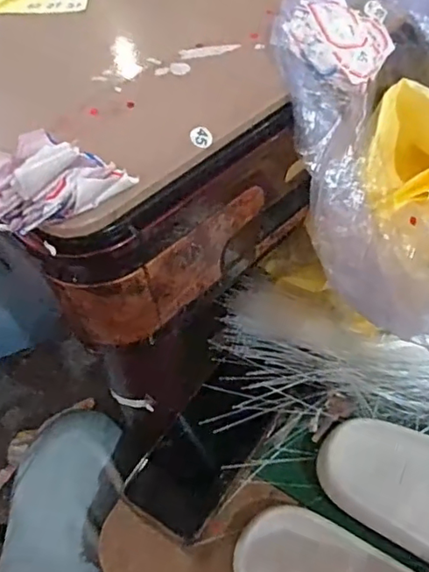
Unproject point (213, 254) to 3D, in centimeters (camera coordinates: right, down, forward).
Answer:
(0.1, -2.0, 37.2)

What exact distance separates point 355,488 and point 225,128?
0.283 meters

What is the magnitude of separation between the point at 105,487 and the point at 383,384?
276mm

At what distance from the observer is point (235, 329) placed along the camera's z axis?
1.771 feet

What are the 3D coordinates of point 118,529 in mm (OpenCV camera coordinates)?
(-74, 193, 444)

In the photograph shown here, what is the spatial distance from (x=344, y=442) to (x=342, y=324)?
10.1 cm

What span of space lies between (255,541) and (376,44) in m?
0.356

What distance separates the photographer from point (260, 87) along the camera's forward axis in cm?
33.9

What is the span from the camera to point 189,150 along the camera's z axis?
12.27 inches

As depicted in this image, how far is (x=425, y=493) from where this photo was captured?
0.420m

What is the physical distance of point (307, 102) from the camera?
0.339 m

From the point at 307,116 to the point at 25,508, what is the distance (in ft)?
1.392

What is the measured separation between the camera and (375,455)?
0.436 m

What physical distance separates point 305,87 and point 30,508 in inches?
16.98

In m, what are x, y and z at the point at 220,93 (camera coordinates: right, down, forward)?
(0.005, -0.114, 0.338)

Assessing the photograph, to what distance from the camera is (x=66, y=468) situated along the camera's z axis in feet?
1.724

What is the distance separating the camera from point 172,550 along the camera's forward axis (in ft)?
1.415

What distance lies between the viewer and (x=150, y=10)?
0.520 metres
